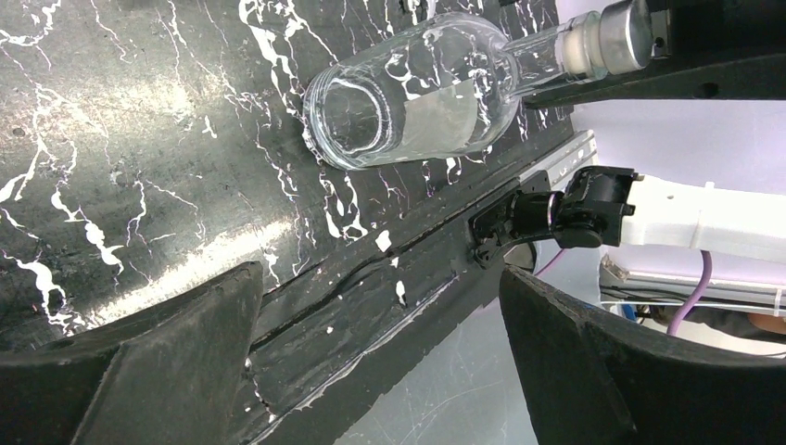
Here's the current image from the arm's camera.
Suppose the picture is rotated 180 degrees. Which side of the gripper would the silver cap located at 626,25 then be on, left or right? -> left
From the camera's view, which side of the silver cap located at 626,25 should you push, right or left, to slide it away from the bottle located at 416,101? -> left
